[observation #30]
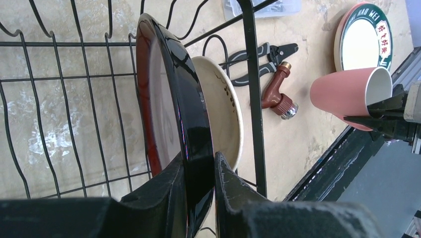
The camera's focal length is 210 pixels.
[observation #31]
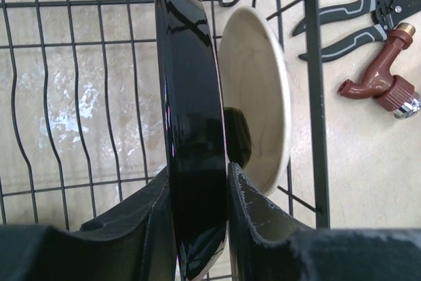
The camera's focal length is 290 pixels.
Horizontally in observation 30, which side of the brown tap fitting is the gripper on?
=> left
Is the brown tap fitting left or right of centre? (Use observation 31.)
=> right
